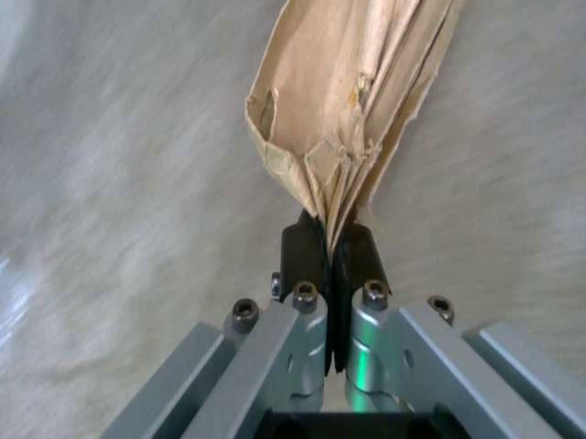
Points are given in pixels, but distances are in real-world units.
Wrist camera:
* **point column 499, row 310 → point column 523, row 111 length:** 11.8 centimeters.
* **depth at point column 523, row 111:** 23.1 centimeters.
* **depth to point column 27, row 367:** 28.3 centimeters.
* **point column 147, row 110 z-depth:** 27.9 centimeters.
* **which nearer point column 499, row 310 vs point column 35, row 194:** Point column 499, row 310.
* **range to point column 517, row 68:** 23.3 centimeters.
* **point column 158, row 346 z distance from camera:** 26.5 centimeters.
